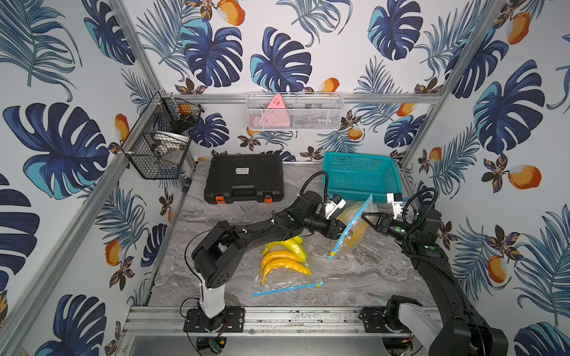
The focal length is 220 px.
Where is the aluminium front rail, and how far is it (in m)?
(259, 320), 0.770 m
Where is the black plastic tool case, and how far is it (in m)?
(231, 174), 1.101 m
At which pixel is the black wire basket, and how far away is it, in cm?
(156, 149), 85.8 cm
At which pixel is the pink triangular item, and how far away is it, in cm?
(276, 112), 93.9 cm
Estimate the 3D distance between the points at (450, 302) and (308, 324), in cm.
45.9
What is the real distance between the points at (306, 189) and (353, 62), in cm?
58.4
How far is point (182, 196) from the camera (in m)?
1.154
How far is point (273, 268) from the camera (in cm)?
85.3
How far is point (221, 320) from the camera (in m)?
0.671
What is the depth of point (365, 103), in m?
0.996
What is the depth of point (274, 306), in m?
0.800
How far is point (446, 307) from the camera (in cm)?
46.4
